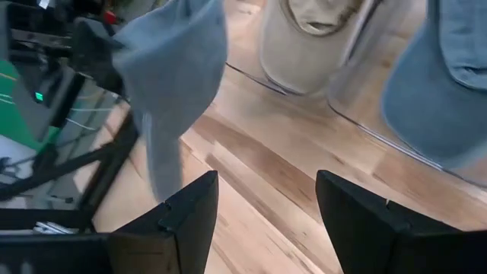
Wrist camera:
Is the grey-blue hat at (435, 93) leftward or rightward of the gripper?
right
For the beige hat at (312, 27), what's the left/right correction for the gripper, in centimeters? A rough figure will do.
right: 8
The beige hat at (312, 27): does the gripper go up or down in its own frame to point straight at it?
up
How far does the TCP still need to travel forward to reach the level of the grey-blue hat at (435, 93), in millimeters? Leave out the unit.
174
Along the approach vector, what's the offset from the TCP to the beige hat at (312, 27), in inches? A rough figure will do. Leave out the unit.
12
